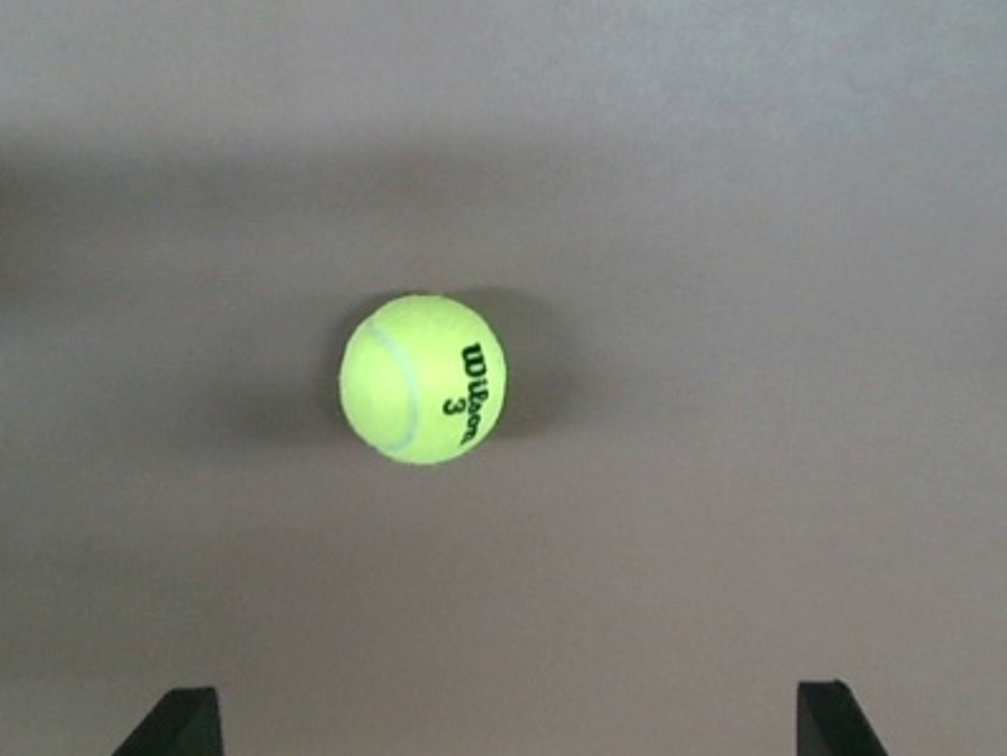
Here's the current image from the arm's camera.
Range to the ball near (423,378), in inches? Roughly 14.6 inches
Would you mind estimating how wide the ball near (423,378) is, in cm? Roughly 6.7 centimetres
